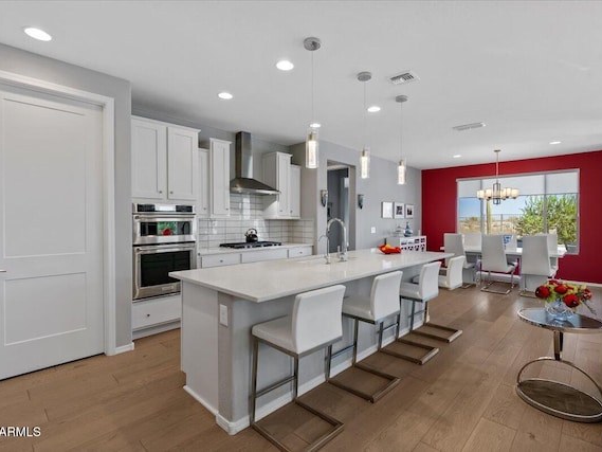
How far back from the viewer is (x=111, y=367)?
278 centimetres

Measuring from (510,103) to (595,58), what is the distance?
3.39 feet

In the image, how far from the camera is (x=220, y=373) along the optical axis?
2054 mm

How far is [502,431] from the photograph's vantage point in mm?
1962

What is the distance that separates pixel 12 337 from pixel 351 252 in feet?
10.9

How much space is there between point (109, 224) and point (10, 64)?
4.68 feet

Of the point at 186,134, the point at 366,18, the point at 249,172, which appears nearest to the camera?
the point at 366,18

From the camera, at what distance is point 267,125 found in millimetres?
4600

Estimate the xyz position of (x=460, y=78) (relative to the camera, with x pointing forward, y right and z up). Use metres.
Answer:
(3.03, 1.52, 1.39)

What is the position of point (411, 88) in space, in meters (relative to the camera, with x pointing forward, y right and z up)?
(3.29, 1.13, 1.41)

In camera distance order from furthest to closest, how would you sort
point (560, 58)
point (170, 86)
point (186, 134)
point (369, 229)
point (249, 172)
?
point (369, 229) > point (249, 172) > point (186, 134) > point (170, 86) > point (560, 58)

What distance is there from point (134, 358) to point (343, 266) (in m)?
2.10

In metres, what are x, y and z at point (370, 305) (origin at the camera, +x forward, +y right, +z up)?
(2.46, 0.54, -0.61)

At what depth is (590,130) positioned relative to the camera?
4668mm

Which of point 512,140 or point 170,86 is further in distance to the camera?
point 512,140

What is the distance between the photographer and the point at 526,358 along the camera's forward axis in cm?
299

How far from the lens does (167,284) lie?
142 inches

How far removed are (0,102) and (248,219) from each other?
3.17 metres

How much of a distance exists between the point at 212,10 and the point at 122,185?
1816 millimetres

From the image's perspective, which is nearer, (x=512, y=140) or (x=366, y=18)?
(x=366, y=18)

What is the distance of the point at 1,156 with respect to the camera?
8.30ft

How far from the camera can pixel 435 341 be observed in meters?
3.40

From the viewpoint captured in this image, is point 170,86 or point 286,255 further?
point 286,255
